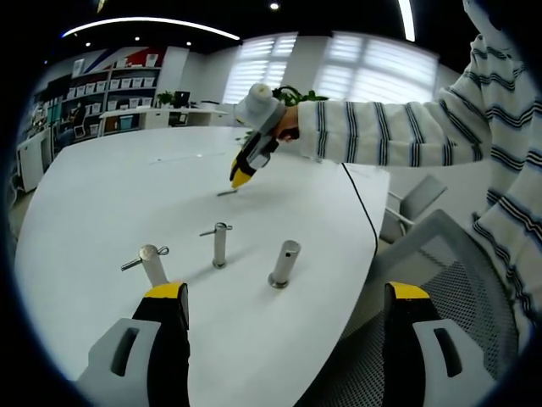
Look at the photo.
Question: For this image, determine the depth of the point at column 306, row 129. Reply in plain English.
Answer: 27.1 centimetres.

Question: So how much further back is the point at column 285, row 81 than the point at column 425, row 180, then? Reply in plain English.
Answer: 141.0 centimetres, approximately.

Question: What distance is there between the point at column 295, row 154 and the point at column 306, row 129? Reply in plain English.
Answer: Around 65.0 centimetres, point to point.

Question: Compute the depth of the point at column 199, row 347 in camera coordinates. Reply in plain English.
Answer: The camera is 11.7 centimetres from the point at column 199, row 347.

